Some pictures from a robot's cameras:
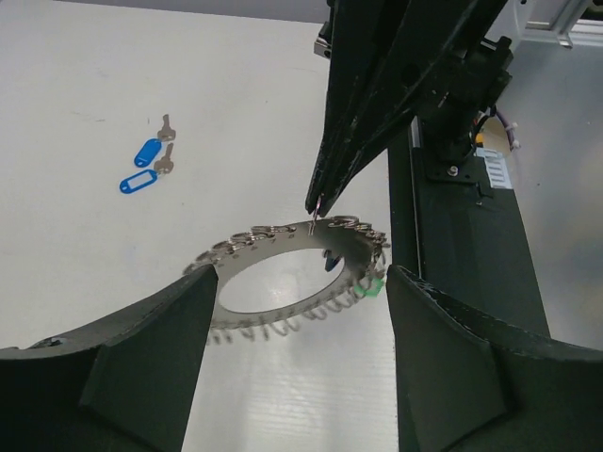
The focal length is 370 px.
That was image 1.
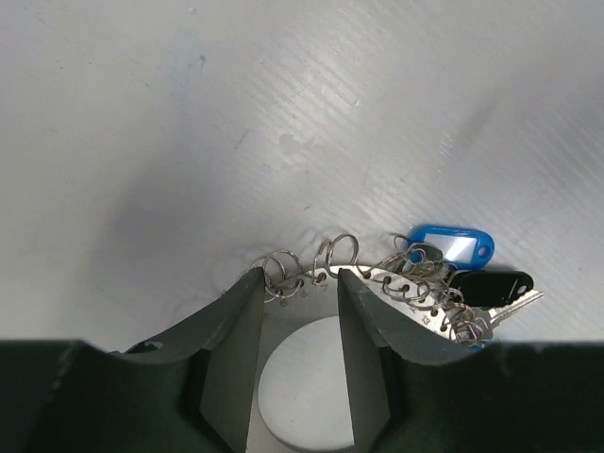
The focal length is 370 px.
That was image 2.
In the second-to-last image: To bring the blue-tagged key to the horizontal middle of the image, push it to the right.
